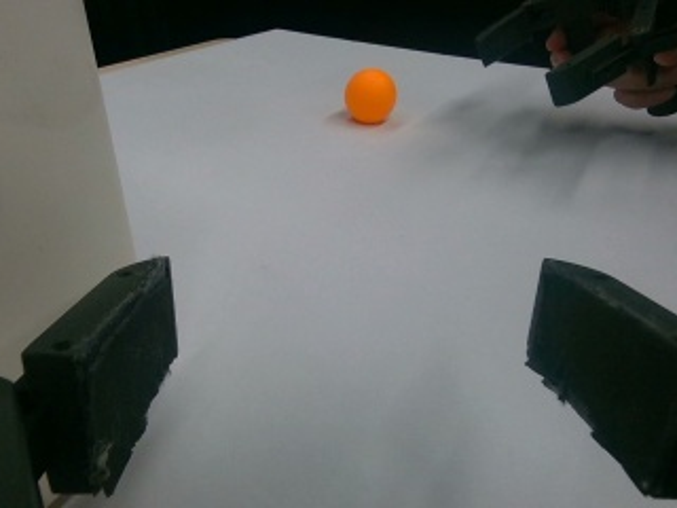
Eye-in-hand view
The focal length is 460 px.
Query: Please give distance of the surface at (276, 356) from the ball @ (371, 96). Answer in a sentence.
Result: A string stretched from the surface at (276, 356) to the ball @ (371, 96) would measure 24.0 cm.
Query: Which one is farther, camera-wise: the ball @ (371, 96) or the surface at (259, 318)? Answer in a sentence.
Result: Of the ball @ (371, 96) and the surface at (259, 318), the one with the larger depth is the ball @ (371, 96).
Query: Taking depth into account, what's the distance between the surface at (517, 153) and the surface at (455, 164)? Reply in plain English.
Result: Straight-line distance, the surface at (517, 153) to the surface at (455, 164): 5.1 cm.
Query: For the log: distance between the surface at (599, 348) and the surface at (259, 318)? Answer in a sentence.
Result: Measured point to point, the surface at (599, 348) and the surface at (259, 318) are 13.1 cm apart.
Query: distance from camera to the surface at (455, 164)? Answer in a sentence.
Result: The depth at the surface at (455, 164) is 31.5 cm.
